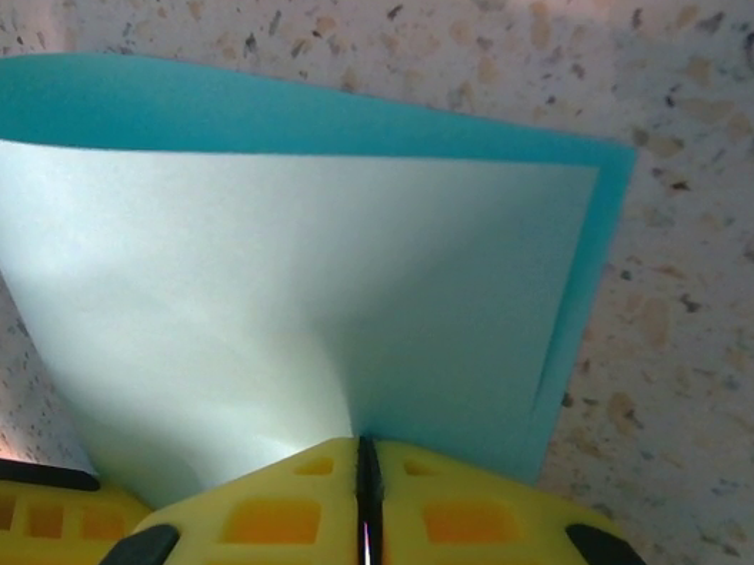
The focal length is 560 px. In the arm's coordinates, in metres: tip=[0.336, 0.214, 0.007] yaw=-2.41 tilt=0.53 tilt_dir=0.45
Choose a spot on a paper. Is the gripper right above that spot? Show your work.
Paper: at (256, 267)
Where the gripper would land: (371, 464)
Gap right in the image ≈ -0.016 m
Gap up in the image ≈ 0.035 m
Image right, in the arm's axes = (cos(yaw), sin(yaw)) = (cos(-2.41), sin(-2.41)) = (-0.744, -0.668)
Image up, in the arm's axes = (-sin(yaw), cos(yaw)) = (0.668, -0.744)
Move = gap right * image right + gap up * image up = -0.016 * (-0.744, -0.668) + 0.035 * (0.668, -0.744) = (0.035, -0.015) m
Target = tip + move = (0.336, 0.214) + (0.035, -0.015) = (0.371, 0.199) m
Length of the move = sqrt(0.035^2 + (-0.015)^2) = 0.038 m
Lined up (within 0.02 m)? 0.038 >= 0.02, so no
